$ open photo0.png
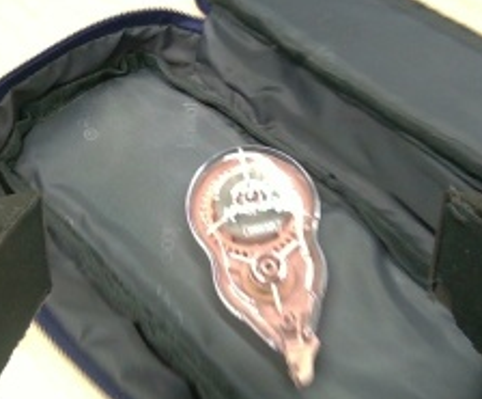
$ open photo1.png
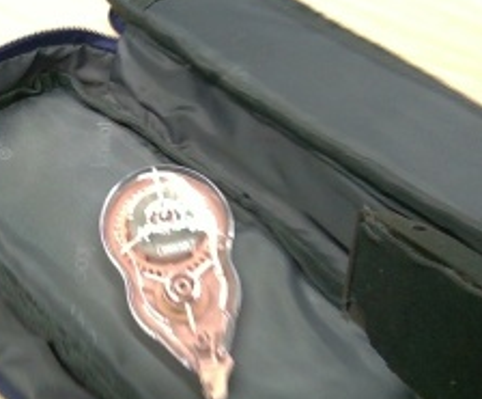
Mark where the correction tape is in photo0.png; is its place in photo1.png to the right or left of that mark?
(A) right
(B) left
B
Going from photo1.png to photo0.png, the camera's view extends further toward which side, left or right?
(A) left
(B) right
A
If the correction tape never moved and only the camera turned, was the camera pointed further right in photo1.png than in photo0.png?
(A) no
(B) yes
B
